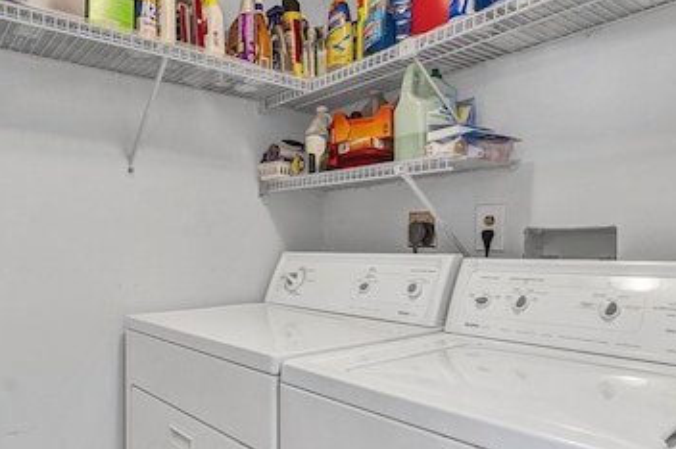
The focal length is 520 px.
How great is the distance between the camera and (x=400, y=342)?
51.8 inches

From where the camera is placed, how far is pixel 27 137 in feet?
5.07

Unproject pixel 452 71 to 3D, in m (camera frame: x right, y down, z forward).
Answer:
(0.39, -0.53, 1.89)

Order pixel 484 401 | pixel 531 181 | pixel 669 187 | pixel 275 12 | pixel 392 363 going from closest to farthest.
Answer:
pixel 484 401 → pixel 392 363 → pixel 669 187 → pixel 531 181 → pixel 275 12

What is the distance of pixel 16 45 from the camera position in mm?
1506

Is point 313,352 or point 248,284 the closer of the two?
point 313,352

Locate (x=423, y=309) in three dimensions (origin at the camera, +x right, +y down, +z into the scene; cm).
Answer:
(24, 25, 154)

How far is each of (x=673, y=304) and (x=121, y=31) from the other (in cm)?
153

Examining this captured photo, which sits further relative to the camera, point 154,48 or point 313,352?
point 154,48

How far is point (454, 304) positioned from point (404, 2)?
0.97 metres

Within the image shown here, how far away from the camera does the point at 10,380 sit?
4.83 feet

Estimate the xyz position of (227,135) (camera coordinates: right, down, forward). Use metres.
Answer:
(-0.45, -0.36, 2.05)

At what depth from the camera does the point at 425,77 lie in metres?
1.70

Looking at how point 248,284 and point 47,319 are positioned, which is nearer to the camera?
point 47,319

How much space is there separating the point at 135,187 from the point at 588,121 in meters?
1.45

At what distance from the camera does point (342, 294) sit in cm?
180

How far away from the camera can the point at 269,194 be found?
217cm

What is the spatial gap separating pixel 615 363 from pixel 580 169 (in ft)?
2.10

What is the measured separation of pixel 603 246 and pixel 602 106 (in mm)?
389

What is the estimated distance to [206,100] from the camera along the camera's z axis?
78.3 inches

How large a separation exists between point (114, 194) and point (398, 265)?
3.26ft

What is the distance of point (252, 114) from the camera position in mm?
2140

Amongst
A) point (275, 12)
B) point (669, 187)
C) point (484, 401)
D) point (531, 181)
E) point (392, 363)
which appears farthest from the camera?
point (275, 12)
